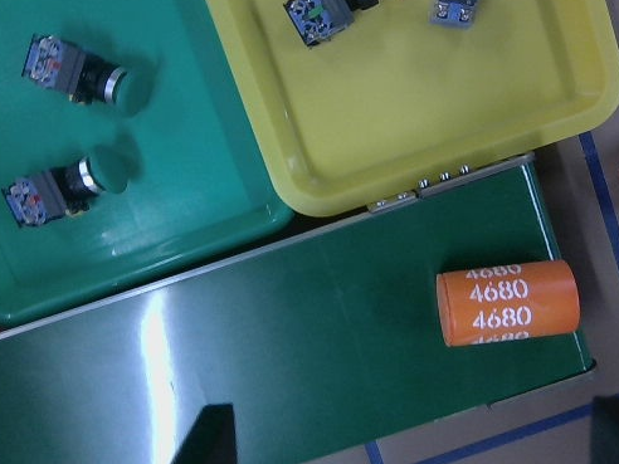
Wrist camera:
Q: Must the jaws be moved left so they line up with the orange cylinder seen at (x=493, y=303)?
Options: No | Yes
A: No
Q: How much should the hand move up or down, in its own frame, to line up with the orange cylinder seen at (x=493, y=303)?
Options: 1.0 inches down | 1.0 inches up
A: 1.0 inches down
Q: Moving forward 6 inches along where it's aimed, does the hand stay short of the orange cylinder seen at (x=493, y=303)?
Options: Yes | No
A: Yes
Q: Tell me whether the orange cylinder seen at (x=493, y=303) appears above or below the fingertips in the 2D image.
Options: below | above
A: above
